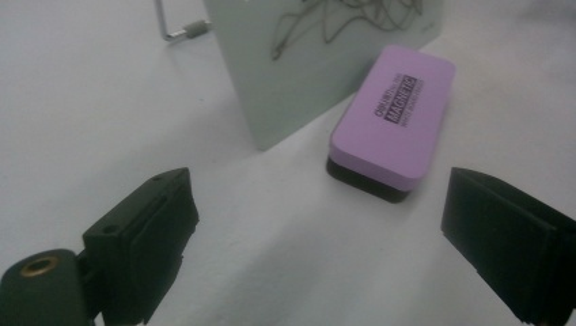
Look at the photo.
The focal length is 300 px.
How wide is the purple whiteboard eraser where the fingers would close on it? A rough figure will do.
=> 0.05 m
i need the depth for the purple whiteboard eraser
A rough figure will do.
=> 0.16 m
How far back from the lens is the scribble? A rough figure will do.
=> 0.18 m
